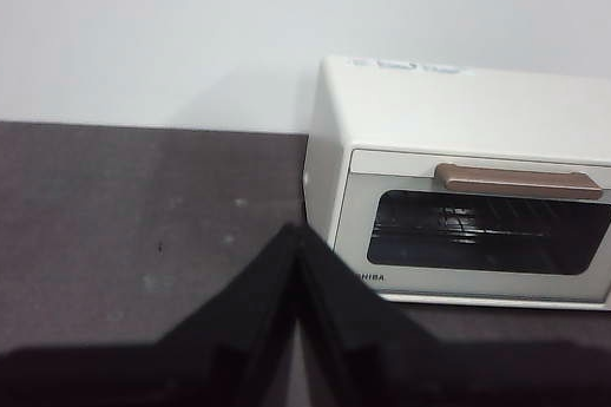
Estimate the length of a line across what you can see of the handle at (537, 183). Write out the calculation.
Real size: about 13.5 cm
Endpoints: (435, 177), (600, 187)
Size in pixels = sqrt((600 - 435)^2 + (187 - 177)^2) = 165 px
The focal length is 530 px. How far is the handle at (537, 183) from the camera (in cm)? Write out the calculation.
Depth = focal length * real size / size in pixels = 530 * 13.5 / 165 = 43.4 cm
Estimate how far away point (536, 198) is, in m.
0.480
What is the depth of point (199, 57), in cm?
78.2
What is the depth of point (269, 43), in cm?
78.2
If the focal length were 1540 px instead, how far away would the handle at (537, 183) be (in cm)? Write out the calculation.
Depth = focal length * real size / size in pixels = 1540 * 13.5 / 165 = 126.0 cm
